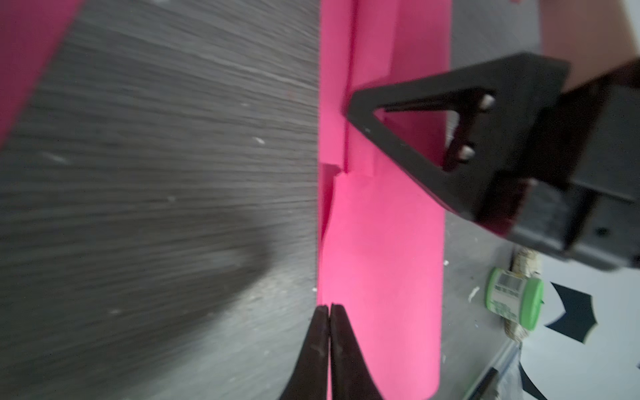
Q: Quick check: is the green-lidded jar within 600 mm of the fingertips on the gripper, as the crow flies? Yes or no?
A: Yes
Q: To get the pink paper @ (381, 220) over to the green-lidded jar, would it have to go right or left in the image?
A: right
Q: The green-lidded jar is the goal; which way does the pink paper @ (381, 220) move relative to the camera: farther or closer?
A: farther
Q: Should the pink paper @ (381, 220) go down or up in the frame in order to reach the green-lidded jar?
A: down
